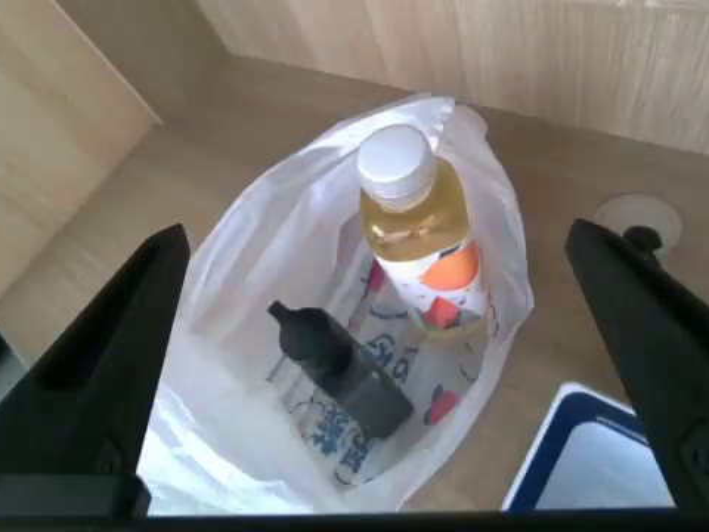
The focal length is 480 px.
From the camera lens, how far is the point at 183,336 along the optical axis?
354mm

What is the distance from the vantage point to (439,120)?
1.063 feet

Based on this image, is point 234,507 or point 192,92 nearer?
point 234,507

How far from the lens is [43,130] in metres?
0.571

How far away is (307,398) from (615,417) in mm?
221

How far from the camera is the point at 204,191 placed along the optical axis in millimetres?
584

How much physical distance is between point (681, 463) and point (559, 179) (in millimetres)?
391

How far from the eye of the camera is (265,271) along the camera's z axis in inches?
16.29

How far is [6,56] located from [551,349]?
0.624 meters

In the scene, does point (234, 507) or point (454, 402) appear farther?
point (454, 402)

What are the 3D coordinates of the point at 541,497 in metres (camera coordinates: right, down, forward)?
(0.100, 0.124, 0.261)

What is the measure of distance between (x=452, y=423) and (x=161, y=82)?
57.0 centimetres

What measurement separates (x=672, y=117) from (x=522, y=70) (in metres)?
0.126

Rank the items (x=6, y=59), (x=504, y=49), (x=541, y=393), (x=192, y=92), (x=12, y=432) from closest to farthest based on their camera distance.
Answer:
(x=12, y=432) → (x=541, y=393) → (x=504, y=49) → (x=6, y=59) → (x=192, y=92)

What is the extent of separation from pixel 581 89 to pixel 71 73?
0.563 metres

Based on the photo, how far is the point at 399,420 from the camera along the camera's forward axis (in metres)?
0.343

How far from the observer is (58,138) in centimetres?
58.6

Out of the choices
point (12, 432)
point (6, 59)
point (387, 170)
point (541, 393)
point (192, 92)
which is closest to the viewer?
point (12, 432)

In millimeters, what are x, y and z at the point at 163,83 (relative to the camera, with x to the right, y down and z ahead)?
(-258, -246, 638)

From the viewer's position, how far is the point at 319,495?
286 mm

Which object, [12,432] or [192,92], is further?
[192,92]

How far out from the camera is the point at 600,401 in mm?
269

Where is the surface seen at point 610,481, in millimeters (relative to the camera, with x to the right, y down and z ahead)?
(132, 111, 254)
